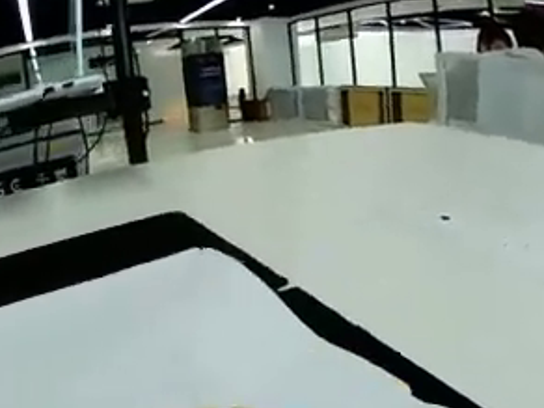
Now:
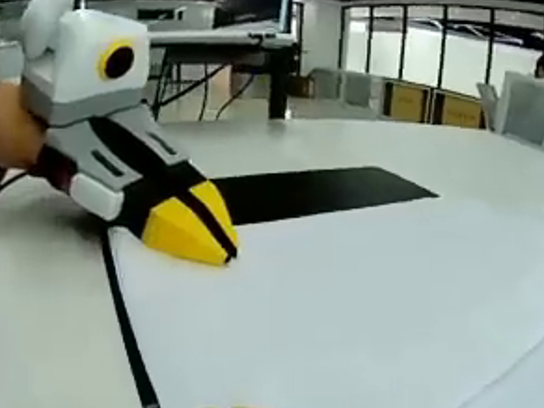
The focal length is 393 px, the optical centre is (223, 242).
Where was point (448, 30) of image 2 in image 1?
[394, 27]
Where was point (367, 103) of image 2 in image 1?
[327, 115]
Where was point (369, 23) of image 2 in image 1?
[316, 35]
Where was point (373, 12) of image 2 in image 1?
[318, 23]
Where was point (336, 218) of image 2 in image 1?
[24, 308]
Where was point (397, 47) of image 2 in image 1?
[347, 54]
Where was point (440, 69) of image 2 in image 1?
[393, 68]
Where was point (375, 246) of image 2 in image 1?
[21, 348]
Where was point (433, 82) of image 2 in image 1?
[387, 82]
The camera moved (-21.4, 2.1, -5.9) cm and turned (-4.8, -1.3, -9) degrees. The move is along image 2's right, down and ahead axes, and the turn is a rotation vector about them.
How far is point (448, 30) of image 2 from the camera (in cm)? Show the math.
Match in image 1: (394, 27)
Lens distortion: too large to triangulate
Depth ≈ 461.9 cm
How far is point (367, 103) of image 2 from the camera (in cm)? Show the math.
Match in image 1: (327, 115)
Lens distortion: too large to triangulate
Depth ≈ 567.6 cm
